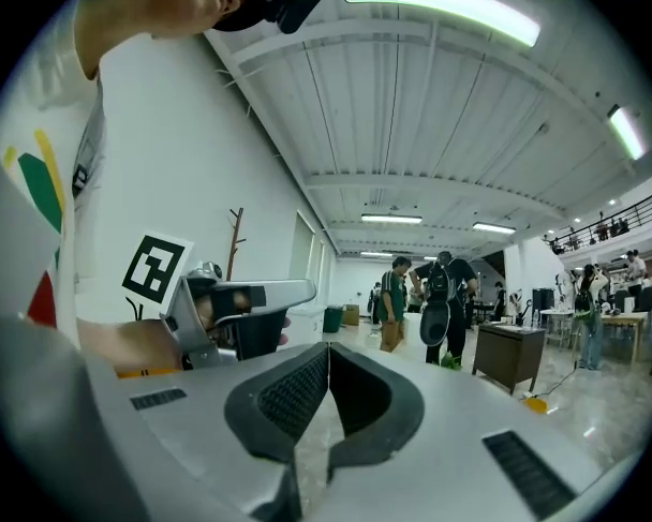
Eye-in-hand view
The point at (414, 339) and the point at (355, 265) differ in depth, and the closer of them is the point at (414, 339).
From the camera's viewpoint, the farther of the point at (418, 162) and the point at (341, 194) is the point at (341, 194).
The actual distance between the point at (412, 334) and the point at (225, 143) is close to 4.42 meters.
From the point at (414, 339) to the point at (341, 194) it is 3.45 meters.
